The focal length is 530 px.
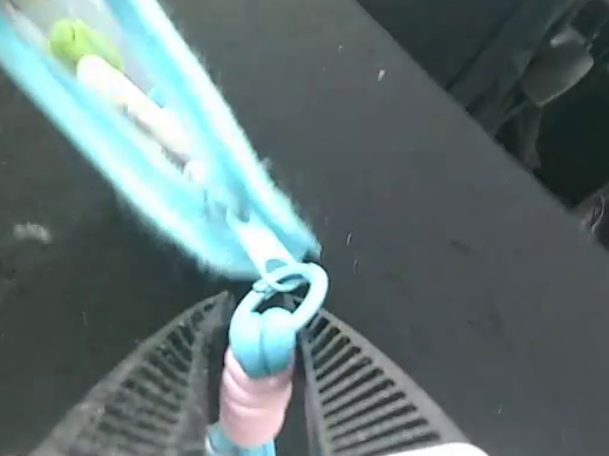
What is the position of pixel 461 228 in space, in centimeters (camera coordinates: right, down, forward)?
(11.3, 0.0, 38.5)

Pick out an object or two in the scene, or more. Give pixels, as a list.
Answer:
- slider [262,252]

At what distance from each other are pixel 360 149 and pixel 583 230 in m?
0.199

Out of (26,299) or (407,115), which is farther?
(407,115)

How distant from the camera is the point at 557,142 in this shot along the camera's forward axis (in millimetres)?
1664

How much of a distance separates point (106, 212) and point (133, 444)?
21.9cm

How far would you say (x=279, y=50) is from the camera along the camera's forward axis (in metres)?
0.417

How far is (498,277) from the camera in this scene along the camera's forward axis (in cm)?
37.2

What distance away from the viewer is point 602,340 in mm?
377

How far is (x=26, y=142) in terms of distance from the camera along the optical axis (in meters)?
0.289

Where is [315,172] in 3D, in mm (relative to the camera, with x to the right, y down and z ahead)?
(7, -37, 359)

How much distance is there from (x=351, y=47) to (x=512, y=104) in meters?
0.517

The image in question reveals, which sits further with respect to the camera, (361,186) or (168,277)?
(361,186)

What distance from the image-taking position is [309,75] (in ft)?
1.357

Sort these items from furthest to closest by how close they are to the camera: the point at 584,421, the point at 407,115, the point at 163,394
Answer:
1. the point at 407,115
2. the point at 584,421
3. the point at 163,394

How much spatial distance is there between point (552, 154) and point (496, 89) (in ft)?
3.274

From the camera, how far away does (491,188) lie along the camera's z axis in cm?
42.2

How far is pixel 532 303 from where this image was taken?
0.371 metres
